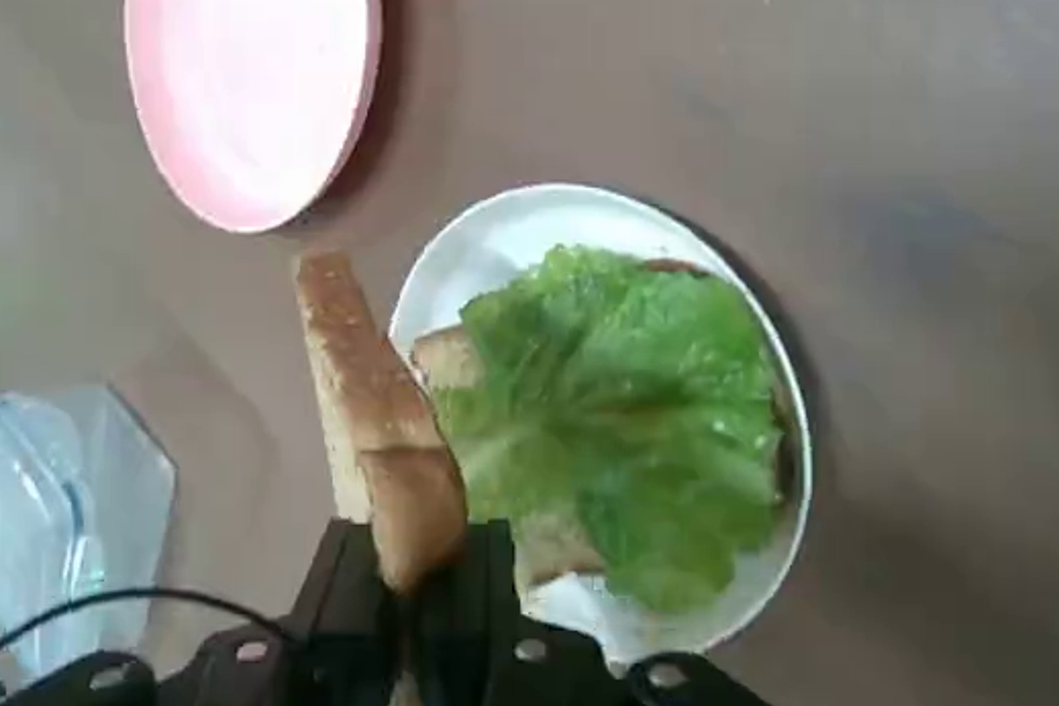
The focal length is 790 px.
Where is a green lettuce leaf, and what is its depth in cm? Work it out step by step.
Location: (619, 407)
Opposite edges: (484, 373), (774, 475)
Size in the image = √((774 − 484)² + (475 − 373)²) = 307 px
Actual size ≈ 10.9 cm
Depth = focal length × actual size ÷ size in the image = 790 × 10.9 ÷ 307 = 28.0 cm
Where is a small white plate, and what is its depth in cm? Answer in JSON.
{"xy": [507, 233], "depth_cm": 31.5}
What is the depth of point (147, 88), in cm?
45.3
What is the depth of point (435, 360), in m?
0.324
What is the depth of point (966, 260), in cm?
22.5
